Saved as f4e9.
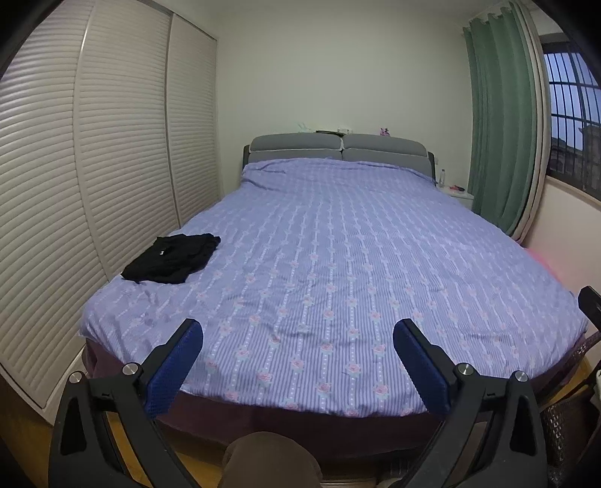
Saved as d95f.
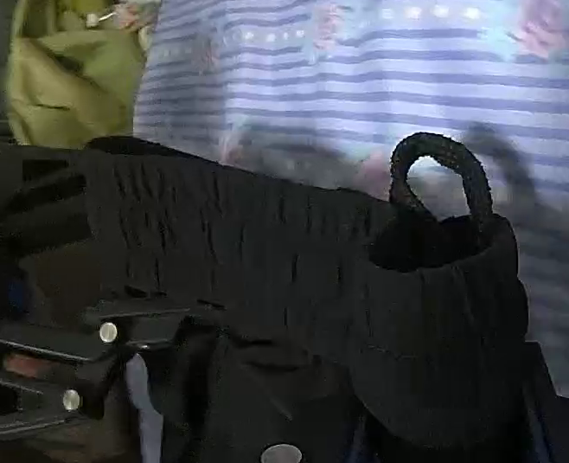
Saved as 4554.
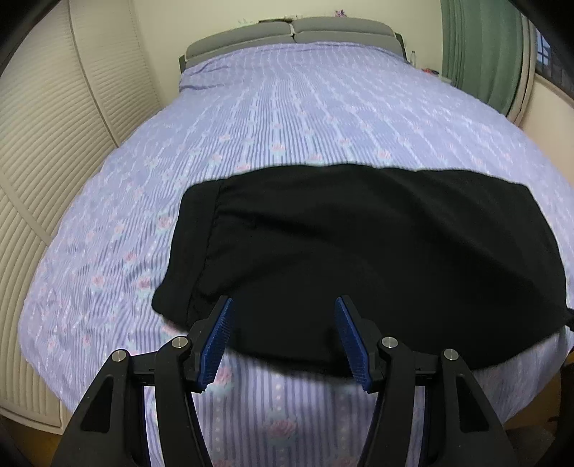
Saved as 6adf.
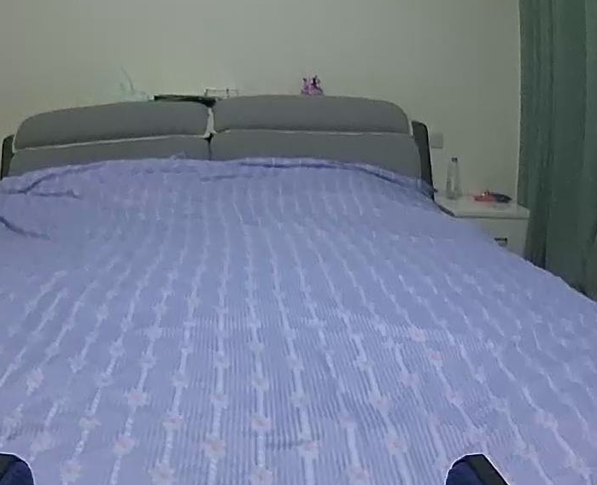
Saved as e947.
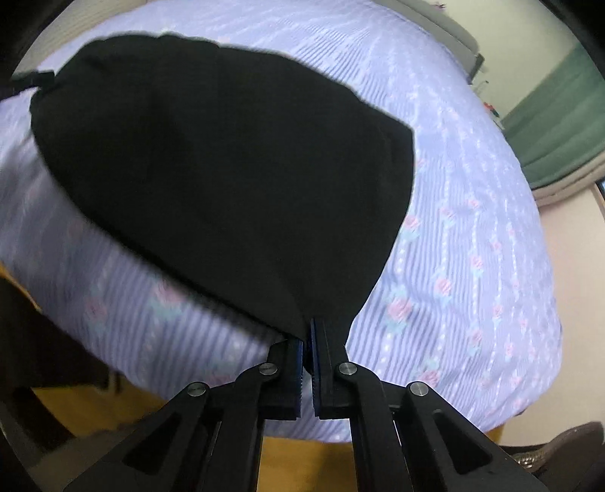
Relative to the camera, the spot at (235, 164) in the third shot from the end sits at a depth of 12.0 in.
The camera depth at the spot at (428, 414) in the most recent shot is 2.0 in.
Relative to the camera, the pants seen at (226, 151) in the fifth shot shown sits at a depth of 5.2 in.
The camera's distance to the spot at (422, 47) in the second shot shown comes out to 7.1 in.
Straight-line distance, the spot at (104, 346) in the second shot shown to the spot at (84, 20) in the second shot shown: 50.6 in.
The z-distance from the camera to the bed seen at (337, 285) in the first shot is 21.7 in.
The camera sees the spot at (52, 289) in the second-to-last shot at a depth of 36.3 in.
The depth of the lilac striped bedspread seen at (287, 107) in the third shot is 16.2 in.
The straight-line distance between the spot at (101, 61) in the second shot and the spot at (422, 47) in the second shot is 45.5 in.
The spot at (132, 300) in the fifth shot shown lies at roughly 4.2 in from the camera.
